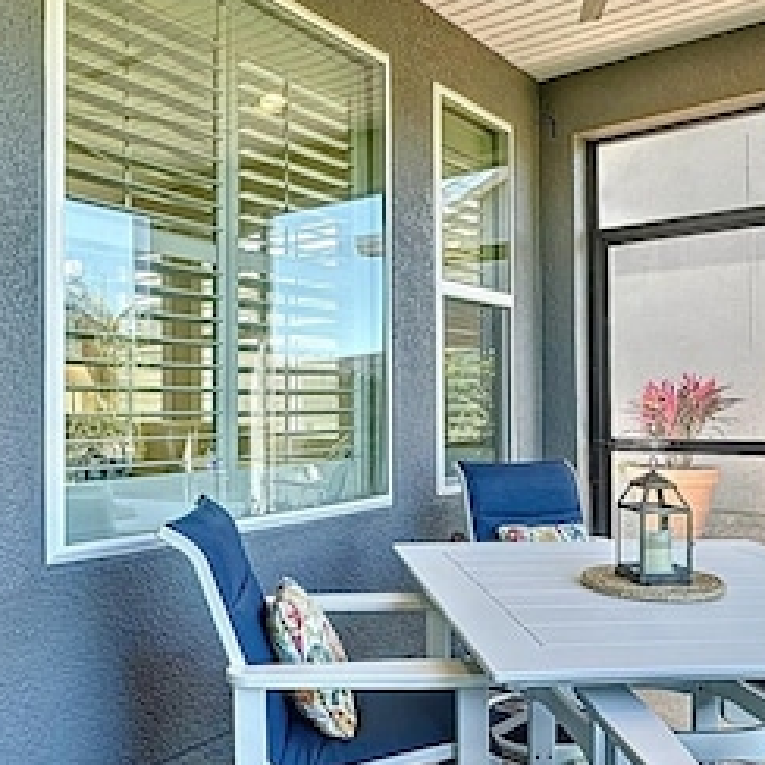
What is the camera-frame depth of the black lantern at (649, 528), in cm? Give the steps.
Edges: (654, 468), (654, 587)
True size across the view ≈ 30.0 cm
Size in the image = 587 − 468 = 119 px
Focal length ≈ 880 px
Depth = focal length × true size ÷ size in the image = 880 × 30.0 ÷ 119 = 221.8 cm
